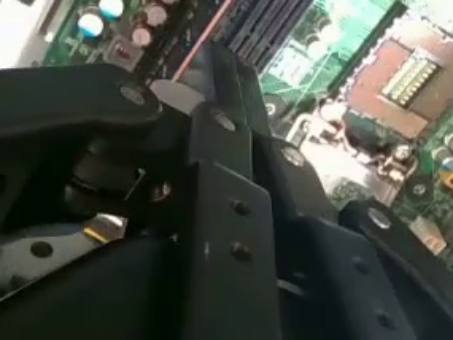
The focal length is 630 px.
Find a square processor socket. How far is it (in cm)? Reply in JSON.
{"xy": [418, 67], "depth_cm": 22.6}
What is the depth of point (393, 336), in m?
0.08
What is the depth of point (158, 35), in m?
0.21
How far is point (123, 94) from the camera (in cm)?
11.2
